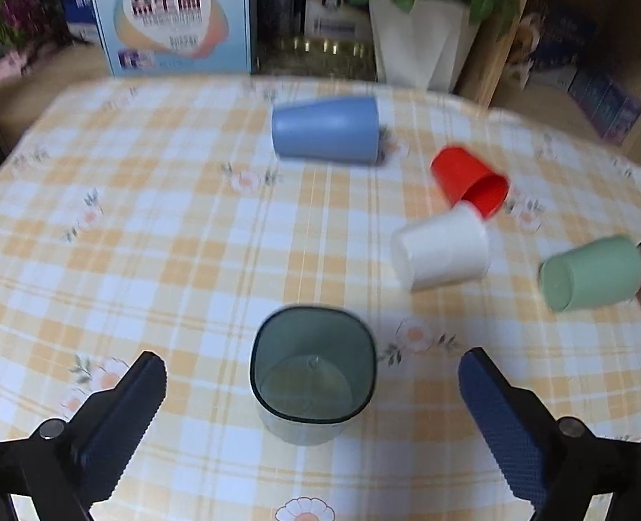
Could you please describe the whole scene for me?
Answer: A table is covered with a yellow and white checked cloth decorated with flowers, and several cups are on it. A translucent dark cup stands upright between two black gripper fingers, while blue, red, white and green cups lie on their sides farther back. Behind them are a light blue box, a white planter and some other items.
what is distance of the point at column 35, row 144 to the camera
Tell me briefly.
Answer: Somewhere near 37.9cm.
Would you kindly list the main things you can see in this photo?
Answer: I can see a translucent dark cup, blue, red, white and green cups, a checked tablecloth, a light blue box, a white planter with leaves and two black gripper fingers.
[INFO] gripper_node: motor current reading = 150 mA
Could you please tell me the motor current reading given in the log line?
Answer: The motor current reading in the log line is 150 mA.
